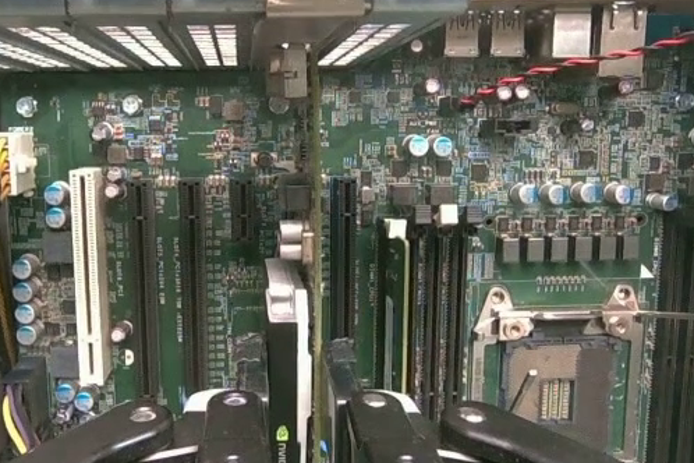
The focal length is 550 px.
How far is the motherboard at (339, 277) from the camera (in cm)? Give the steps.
Physical size ≈ 27.2 cm
Edge pixels: (16, 299), (661, 257)
Size in pixels = sqrt((661 - 16)^2 + (299 - 257)^2) = 646 px
Distance = focal length * physical size / size in pixels = 550 * 27.2 / 646 = 23.2 cm
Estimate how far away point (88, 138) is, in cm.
22.0
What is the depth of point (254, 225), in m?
0.224
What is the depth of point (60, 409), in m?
0.223
